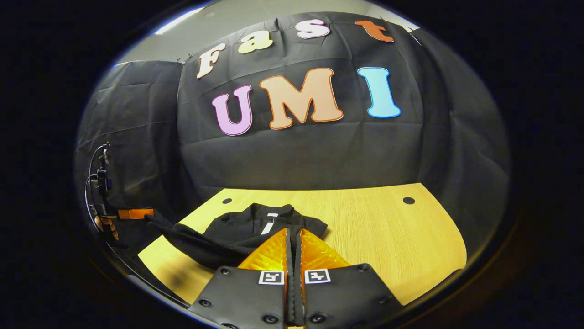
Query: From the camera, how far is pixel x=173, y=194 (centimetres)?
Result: approx. 93 cm
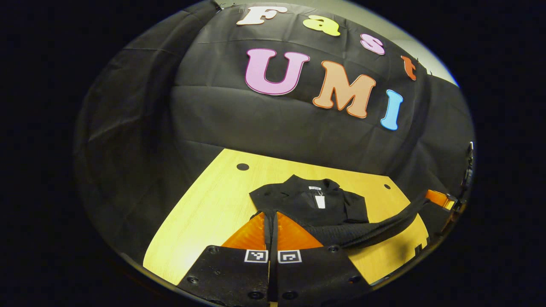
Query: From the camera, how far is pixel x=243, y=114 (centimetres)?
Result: approx. 61 cm
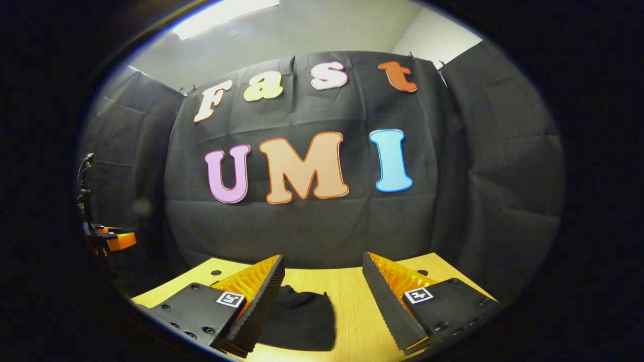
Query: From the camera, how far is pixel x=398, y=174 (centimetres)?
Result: approx. 67 cm
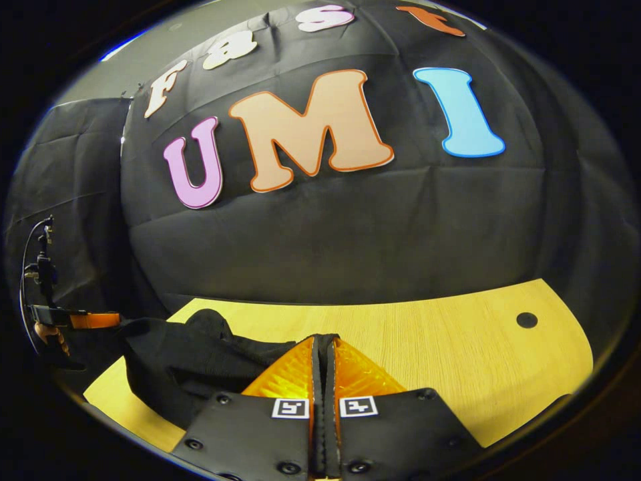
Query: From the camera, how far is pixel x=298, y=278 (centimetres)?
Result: approx. 59 cm
